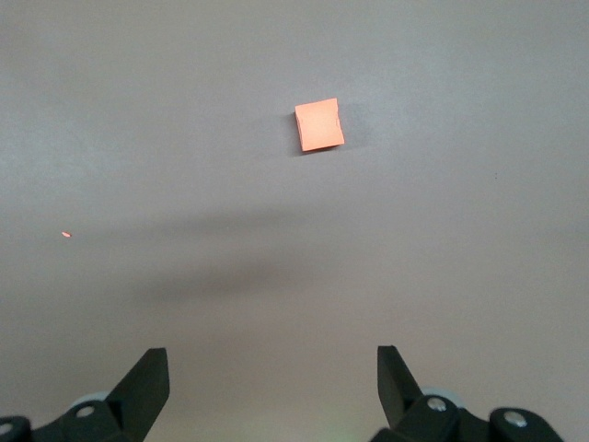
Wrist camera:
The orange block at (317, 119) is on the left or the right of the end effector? Going by the photo, right.
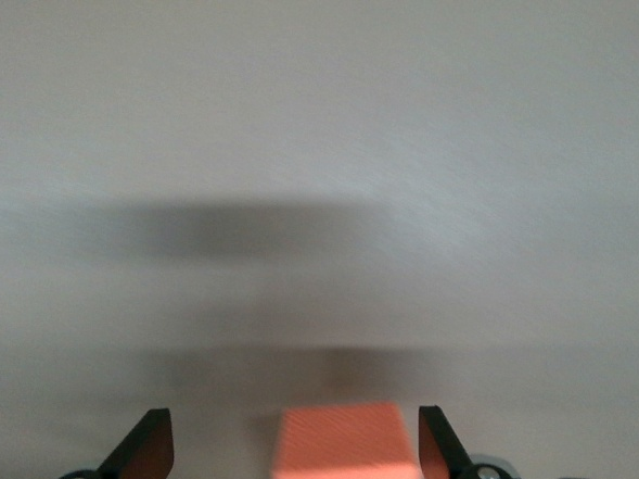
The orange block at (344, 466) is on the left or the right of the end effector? Going by the photo, right.
